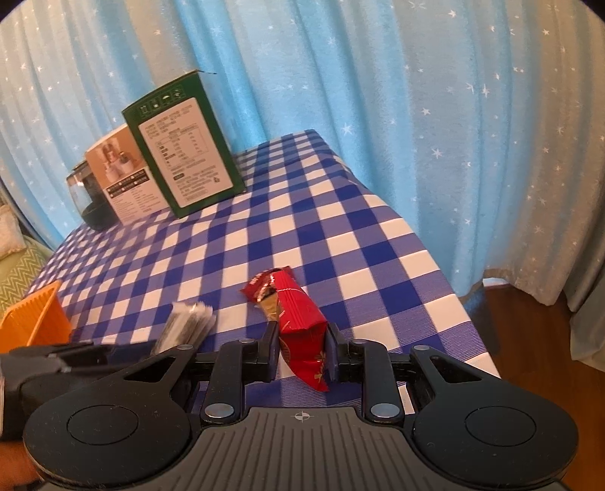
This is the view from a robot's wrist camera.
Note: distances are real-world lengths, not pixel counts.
range the spot at [73, 190] to the spot at [129, 113] ... 0.33 meters
nearest to cam (the spot at [133, 306]|the spot at [124, 210]) ... The spot at [133, 306]
the spot at [224, 235] camera range ... 0.34 meters
the spot at [73, 190] depth (from camera) ... 0.48 meters
the spot at [218, 358] camera distance ... 0.08 meters
farthest of the spot at [371, 411] and the spot at [129, 113] ... The spot at [129, 113]
